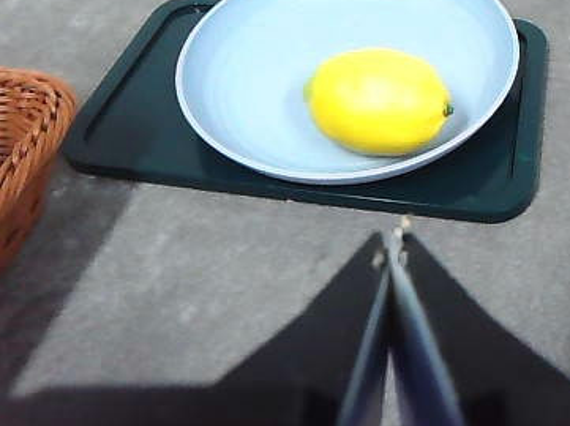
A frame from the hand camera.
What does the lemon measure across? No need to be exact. about 73 mm
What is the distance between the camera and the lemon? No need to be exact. about 348 mm
